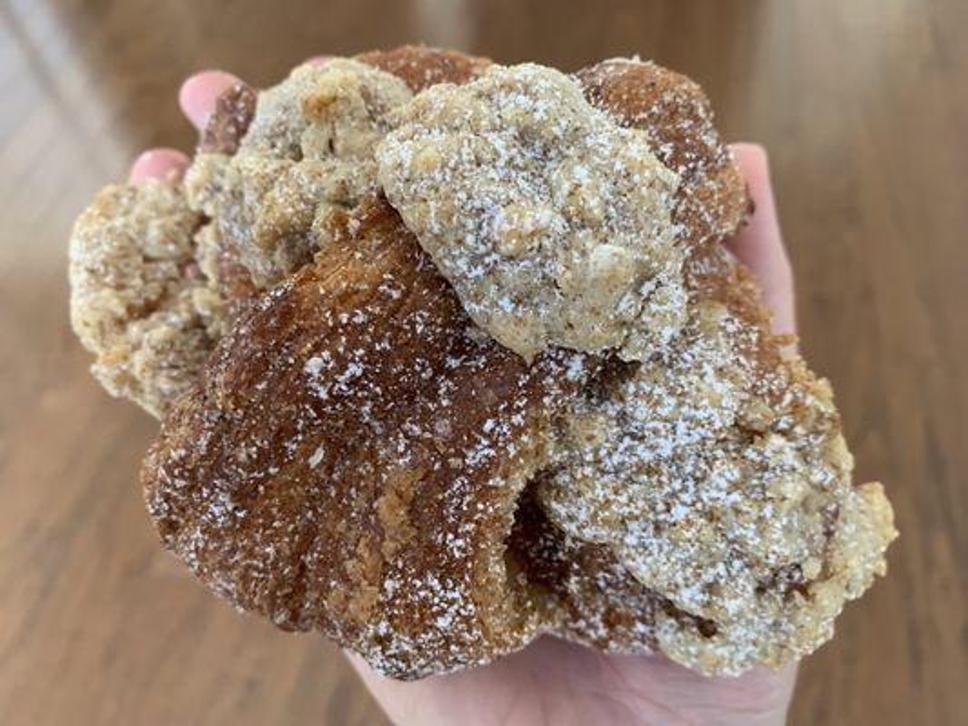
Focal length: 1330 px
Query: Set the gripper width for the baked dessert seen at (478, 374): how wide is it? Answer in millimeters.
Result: 145 mm
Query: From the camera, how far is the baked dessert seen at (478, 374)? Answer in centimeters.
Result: 22 cm
